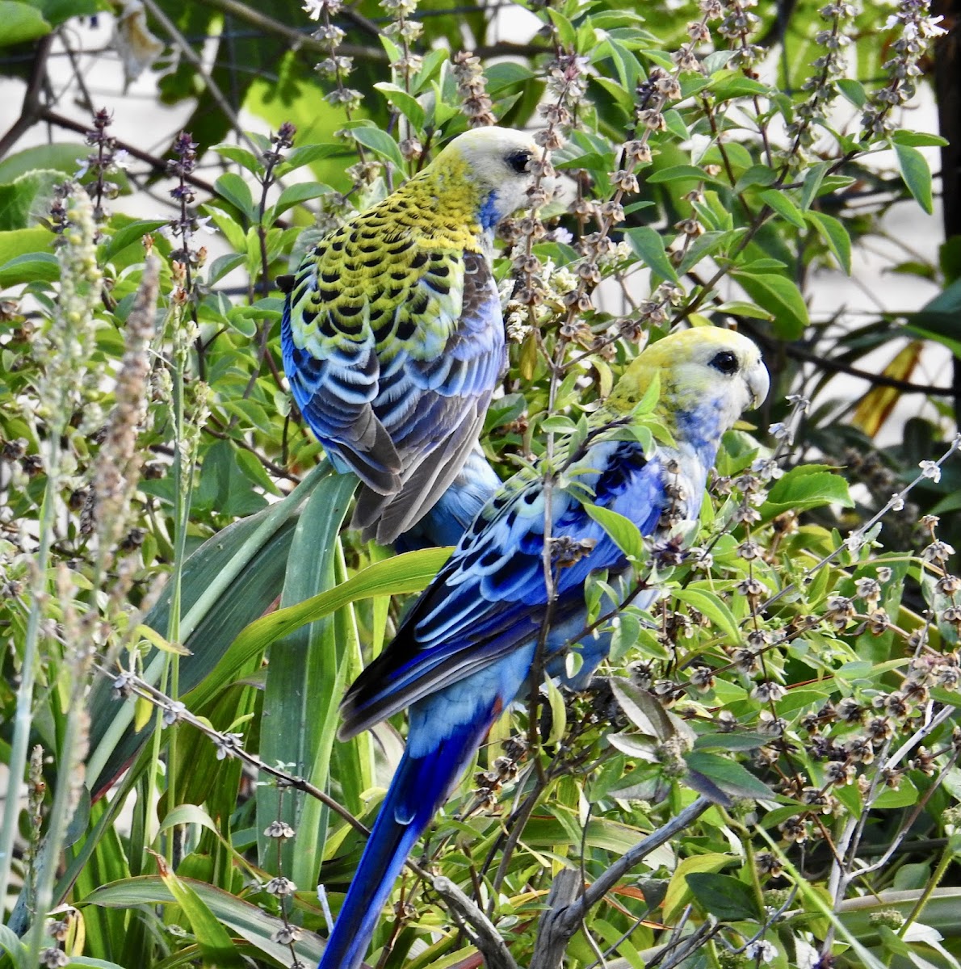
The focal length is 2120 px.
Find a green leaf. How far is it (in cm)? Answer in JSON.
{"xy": [305, 684], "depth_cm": 76.2}
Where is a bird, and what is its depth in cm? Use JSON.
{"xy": [409, 328], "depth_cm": 92.7}
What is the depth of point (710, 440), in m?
0.867
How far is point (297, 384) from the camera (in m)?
0.917
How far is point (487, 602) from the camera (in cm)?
74.0
